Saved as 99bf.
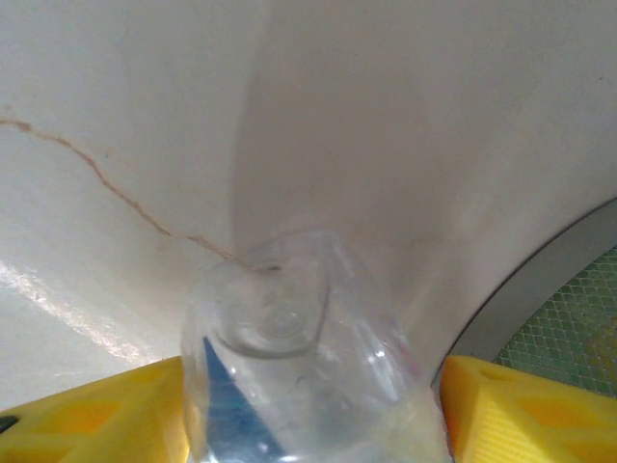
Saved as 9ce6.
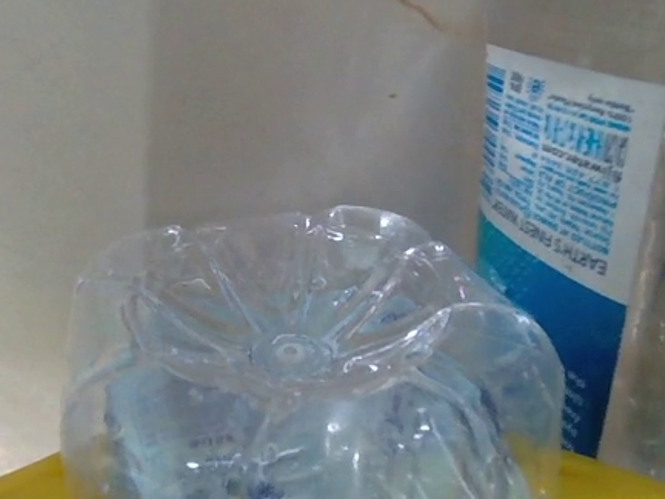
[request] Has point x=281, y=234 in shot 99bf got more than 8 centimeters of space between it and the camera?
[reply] yes
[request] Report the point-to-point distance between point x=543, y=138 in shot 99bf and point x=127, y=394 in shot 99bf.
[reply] approx. 13 centimeters
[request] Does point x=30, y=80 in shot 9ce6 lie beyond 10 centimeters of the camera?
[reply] no
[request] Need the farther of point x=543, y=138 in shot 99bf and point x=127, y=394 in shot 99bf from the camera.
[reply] point x=543, y=138 in shot 99bf
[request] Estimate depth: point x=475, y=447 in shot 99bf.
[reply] approx. 7 centimeters
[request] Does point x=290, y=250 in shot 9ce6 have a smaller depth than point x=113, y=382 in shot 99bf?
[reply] no
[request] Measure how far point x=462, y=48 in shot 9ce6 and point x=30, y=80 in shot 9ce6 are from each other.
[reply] approx. 7 centimeters
